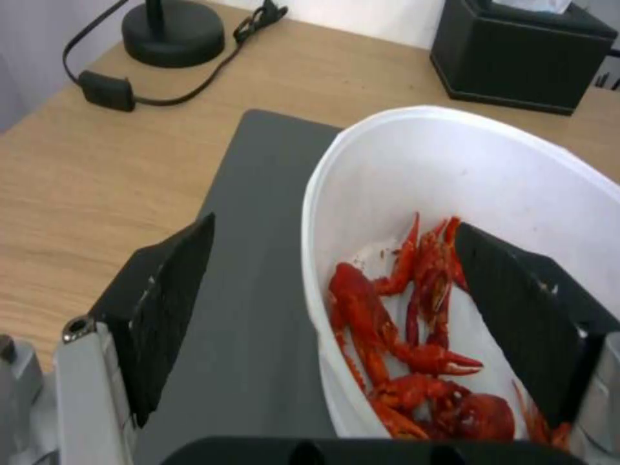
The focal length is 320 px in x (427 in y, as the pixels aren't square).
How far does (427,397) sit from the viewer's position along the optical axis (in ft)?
0.611

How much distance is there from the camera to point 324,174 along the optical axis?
188 millimetres

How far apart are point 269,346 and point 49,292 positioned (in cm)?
16.5

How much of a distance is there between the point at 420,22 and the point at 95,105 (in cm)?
52.4

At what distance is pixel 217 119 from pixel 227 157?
0.063 m

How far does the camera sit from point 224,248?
27.1 centimetres

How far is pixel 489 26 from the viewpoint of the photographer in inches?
16.61

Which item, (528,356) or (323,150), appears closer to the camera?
(528,356)

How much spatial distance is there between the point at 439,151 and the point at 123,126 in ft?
1.079

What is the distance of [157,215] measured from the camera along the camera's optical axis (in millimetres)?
283

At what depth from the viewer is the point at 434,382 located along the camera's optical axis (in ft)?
0.615

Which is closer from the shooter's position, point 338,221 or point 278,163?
point 338,221

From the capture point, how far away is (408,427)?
0.179 meters

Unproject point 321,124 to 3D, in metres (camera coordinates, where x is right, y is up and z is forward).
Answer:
(0.015, 0.103, 0.391)

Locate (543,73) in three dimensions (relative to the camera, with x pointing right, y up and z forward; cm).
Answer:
(34.1, 17.7, 45.5)

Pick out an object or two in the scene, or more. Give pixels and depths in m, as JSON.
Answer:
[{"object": "bowl", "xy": [452, 167], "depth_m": 0.249}, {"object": "large dark grey rectangular mat", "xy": [259, 258], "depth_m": 0.268}, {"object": "shells", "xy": [414, 336], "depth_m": 0.220}]

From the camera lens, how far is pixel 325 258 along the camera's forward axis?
0.719 ft

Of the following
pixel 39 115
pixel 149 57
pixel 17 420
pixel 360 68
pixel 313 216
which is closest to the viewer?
pixel 17 420
